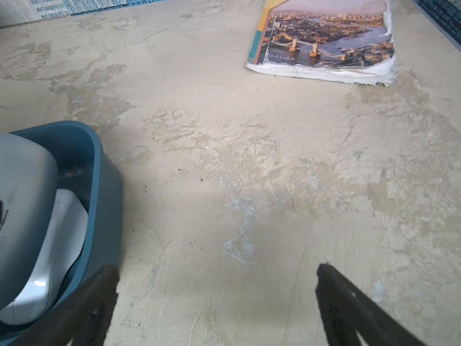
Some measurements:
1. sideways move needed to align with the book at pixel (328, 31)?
Roughly 16.0 centimeters to the right.
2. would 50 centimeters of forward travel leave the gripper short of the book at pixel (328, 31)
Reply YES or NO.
NO.
